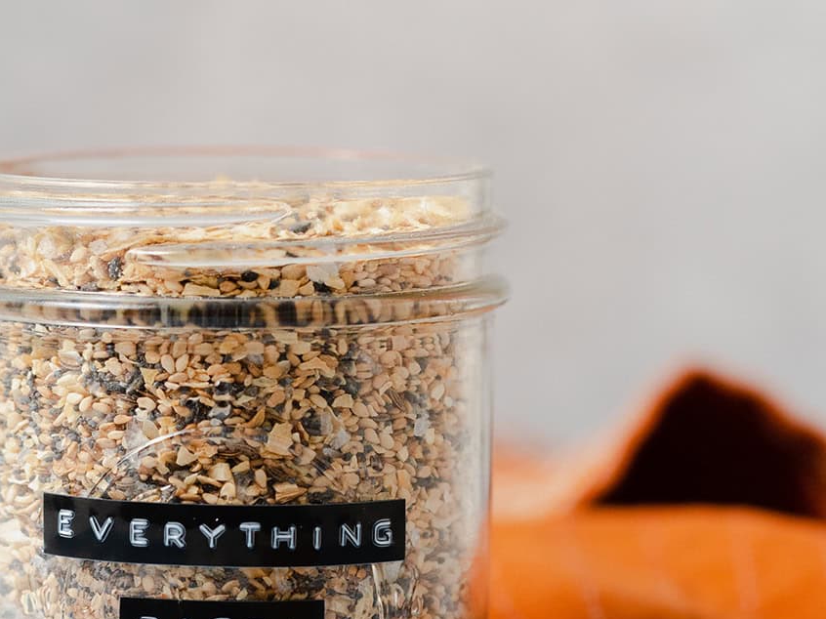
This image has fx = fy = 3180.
[request] What's the camera's distance to pixel (114, 375)? No need to be exact.
[reply] roughly 46 cm
[request] In this image, is the jar rim over 20 cm away from the camera? True or false?
[reply] true
[request] How far does the camera sit from pixel (117, 546)? No need to be exact.
[reply] roughly 46 cm
[request] I'm checking: the glass jar @ (221, 557) further than 84 cm from the camera? True or false?
[reply] false
[request] Determine whether the black label @ (224, 532) is positioned at a distance of less than 20 cm from the camera. True or false?
[reply] false
[request] Can you tell how far pixel (310, 277) is from the camera? No need to be exact.
[reply] roughly 46 cm
[request] What's the depth to pixel (391, 243)? No need to be exact.
[reply] roughly 47 cm
